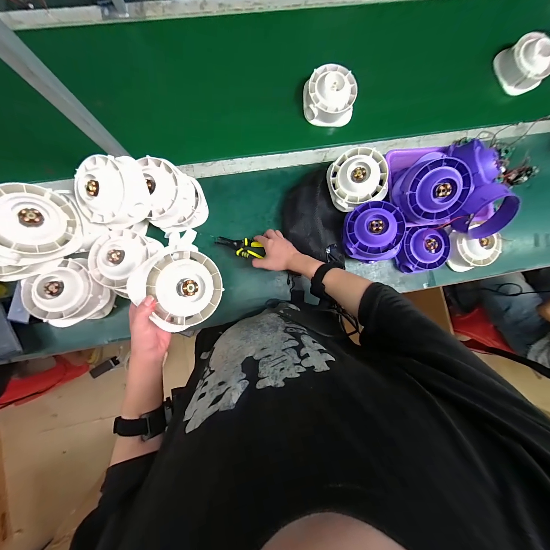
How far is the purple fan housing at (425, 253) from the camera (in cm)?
62.1
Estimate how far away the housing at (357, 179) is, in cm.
57.5
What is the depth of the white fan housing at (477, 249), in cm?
63.6
